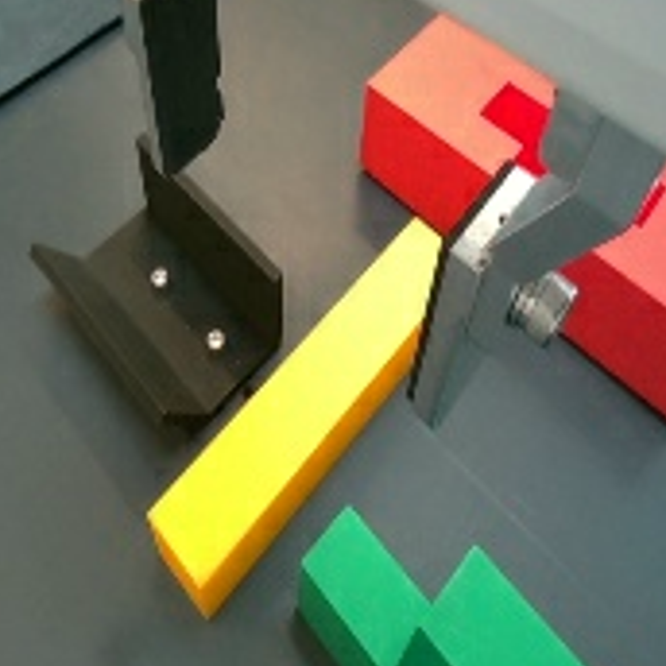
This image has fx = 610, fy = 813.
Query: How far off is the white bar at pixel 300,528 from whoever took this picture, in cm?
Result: not visible
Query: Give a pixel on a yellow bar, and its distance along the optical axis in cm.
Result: 307,423, 29.3 cm
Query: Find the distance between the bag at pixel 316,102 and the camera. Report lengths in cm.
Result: no bag in view
